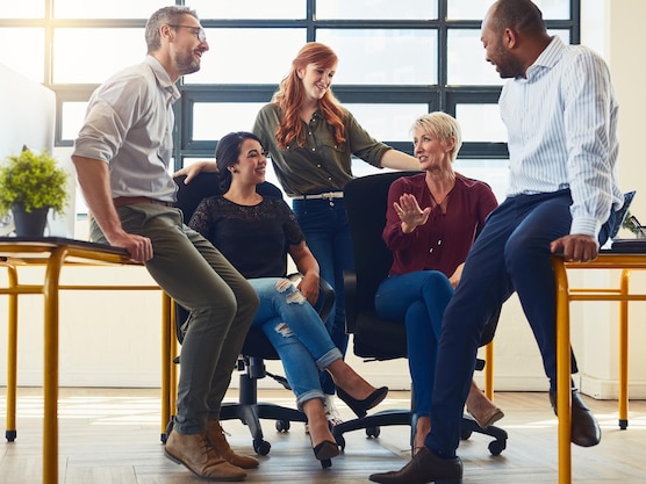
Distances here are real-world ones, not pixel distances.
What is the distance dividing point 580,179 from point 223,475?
1.25 m

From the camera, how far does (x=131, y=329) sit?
5117 mm

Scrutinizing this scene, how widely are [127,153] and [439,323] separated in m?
1.04

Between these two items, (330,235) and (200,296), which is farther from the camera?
(330,235)

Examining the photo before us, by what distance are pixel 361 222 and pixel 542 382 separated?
2.53 meters

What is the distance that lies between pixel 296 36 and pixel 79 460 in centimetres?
313

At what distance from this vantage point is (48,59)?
5258 mm

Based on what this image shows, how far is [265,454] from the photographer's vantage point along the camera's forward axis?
10.0 ft

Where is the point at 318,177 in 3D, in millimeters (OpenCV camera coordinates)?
(-16, -248, 3510)

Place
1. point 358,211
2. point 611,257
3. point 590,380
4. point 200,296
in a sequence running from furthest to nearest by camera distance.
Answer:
point 590,380 → point 358,211 → point 200,296 → point 611,257

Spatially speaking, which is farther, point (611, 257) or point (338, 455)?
point (338, 455)

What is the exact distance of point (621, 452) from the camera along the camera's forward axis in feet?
10.5

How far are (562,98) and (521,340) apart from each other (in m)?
3.00

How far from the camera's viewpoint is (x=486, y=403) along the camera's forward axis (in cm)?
285

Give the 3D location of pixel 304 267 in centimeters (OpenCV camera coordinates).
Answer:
(-6, 9, 322)

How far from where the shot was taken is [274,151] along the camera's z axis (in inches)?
141

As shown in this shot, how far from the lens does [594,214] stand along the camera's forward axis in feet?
7.03

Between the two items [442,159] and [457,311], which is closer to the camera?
[457,311]

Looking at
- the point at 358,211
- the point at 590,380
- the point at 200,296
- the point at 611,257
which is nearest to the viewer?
the point at 611,257

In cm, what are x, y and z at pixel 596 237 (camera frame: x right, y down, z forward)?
(63, -1, 214)

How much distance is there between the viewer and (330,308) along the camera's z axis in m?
3.17

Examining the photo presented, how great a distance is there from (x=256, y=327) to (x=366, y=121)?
2587 mm

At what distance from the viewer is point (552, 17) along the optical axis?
5.34m
